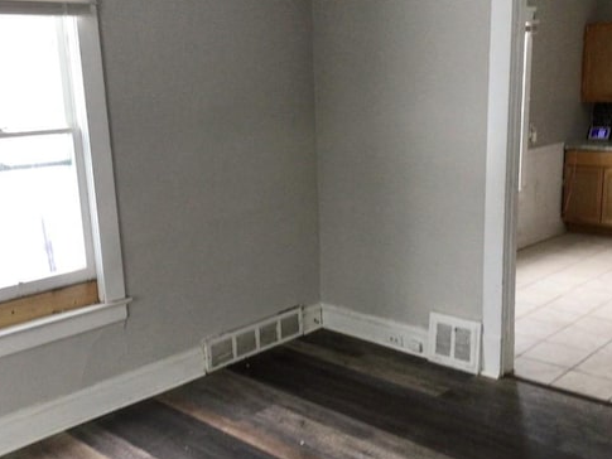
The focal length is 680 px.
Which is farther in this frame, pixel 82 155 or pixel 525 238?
pixel 525 238

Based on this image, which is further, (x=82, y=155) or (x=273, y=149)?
(x=273, y=149)

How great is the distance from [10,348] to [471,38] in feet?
8.53

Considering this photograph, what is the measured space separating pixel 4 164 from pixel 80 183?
13.7 inches

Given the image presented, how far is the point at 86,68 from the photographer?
3.03 metres

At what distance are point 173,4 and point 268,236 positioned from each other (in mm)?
1378

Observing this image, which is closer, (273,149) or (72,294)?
(72,294)

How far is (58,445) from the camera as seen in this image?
304 centimetres

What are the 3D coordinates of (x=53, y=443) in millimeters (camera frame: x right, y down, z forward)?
(-1139, 965, 3061)

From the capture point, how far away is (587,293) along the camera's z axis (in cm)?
495

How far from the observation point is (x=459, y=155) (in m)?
3.56

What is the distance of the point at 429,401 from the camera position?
11.1 ft

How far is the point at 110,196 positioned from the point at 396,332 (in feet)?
6.01

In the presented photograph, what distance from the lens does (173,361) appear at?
3590 mm

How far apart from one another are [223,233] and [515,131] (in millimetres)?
1599

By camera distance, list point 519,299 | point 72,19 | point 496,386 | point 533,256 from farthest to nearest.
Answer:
1. point 533,256
2. point 519,299
3. point 496,386
4. point 72,19

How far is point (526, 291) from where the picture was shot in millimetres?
5023

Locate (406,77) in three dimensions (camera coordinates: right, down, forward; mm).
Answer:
(542, -817, 3689)

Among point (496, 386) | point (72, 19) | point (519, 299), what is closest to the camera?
point (72, 19)

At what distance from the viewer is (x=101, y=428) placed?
10.5ft

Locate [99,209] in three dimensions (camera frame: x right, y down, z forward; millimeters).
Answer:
(-963, -91, 3164)

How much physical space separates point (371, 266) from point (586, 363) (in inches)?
50.9

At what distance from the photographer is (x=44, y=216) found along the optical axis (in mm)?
3070
